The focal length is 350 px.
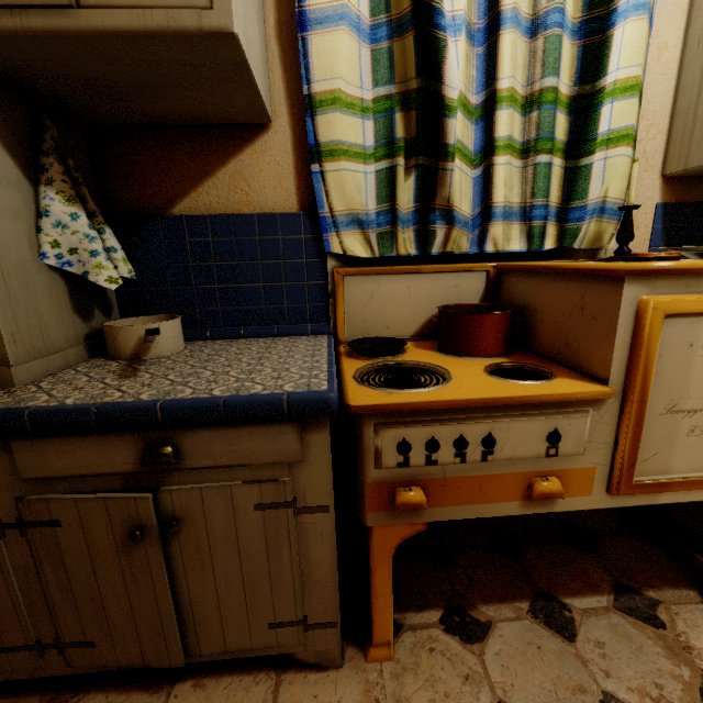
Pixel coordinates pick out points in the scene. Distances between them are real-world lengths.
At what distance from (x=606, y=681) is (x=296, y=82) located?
1.98 metres

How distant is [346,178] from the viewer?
3.89 ft

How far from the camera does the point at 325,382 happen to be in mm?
809

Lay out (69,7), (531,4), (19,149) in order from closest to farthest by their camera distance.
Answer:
(69,7) → (19,149) → (531,4)

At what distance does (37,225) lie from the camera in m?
0.95

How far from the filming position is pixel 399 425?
0.81m

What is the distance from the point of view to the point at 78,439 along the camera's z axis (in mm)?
744

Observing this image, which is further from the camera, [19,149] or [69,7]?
[19,149]

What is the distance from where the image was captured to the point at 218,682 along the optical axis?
0.94 metres

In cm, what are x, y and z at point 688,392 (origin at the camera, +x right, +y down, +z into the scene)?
(80, 10, 84)

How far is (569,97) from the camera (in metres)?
1.21

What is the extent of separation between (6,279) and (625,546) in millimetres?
2140

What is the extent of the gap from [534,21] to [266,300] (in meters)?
1.28

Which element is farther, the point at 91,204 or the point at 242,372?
the point at 91,204

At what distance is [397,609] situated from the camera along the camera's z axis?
1124 millimetres

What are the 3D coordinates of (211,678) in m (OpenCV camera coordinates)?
(-0.38, 0.89, 0.95)

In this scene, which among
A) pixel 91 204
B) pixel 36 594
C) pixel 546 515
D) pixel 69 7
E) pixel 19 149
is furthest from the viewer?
pixel 546 515

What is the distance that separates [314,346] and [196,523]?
1.94 feet

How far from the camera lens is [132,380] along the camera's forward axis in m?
0.87

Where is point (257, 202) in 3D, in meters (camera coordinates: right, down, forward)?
(-0.34, -0.54, 1.26)

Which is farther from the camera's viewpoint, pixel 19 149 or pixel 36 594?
pixel 19 149

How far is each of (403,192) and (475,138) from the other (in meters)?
0.31

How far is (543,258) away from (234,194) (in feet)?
4.00
